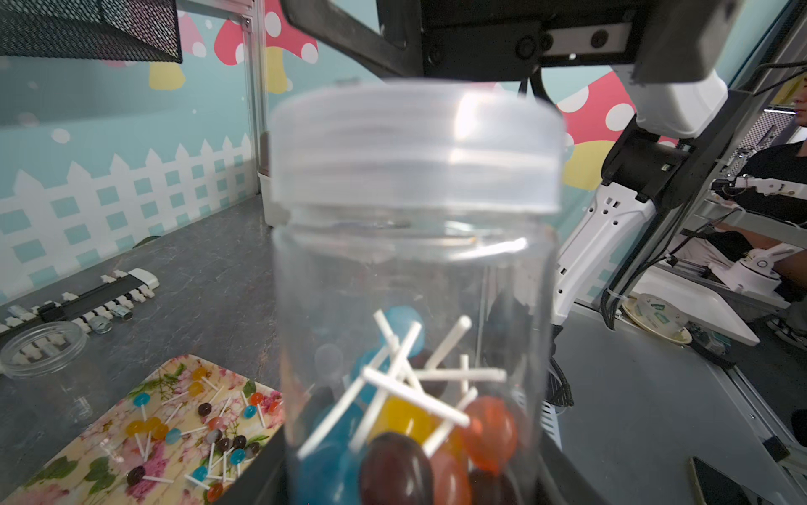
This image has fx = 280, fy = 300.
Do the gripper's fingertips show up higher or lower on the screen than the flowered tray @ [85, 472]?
Higher
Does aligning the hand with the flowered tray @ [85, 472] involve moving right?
No
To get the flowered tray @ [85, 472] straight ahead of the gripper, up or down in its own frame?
down
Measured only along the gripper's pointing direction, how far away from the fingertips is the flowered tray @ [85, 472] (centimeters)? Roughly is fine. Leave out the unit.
9
